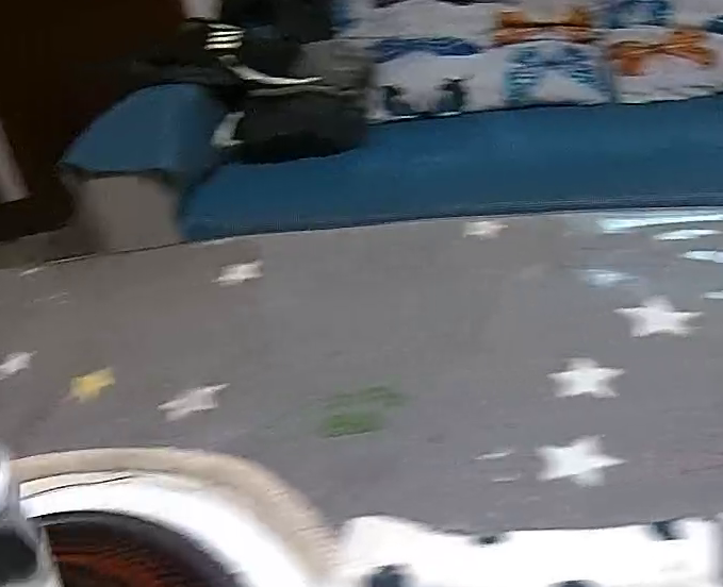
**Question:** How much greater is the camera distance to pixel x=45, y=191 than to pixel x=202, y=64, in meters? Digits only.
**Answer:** 1.21

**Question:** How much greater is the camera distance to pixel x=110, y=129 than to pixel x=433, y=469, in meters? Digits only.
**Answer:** 1.19

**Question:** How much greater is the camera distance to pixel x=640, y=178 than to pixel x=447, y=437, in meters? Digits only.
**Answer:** 0.90

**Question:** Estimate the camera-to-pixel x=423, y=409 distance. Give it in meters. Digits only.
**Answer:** 0.32

